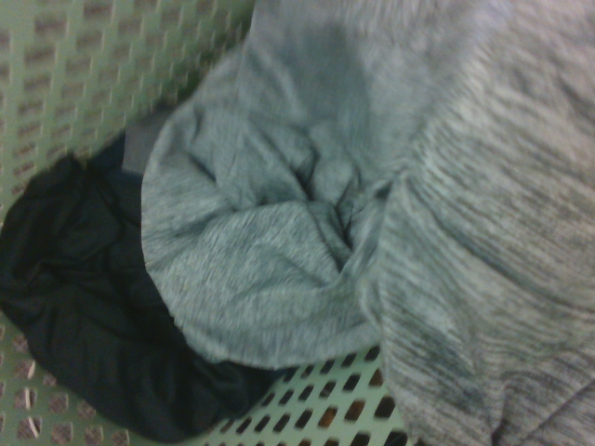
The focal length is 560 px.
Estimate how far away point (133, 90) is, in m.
0.576
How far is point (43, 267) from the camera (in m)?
0.632
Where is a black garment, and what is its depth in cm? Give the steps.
Position in the image: (94, 308)
Endpoints: (31, 182), (205, 429)
Size in pixels = √((205 − 31)² + (429 − 182)²) = 302 px
Real size ≈ 34.1 cm
Distance = focal length × real size ÷ size in pixels = 560 × 34.1 ÷ 302 = 63.2 cm
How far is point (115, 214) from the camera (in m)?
0.666
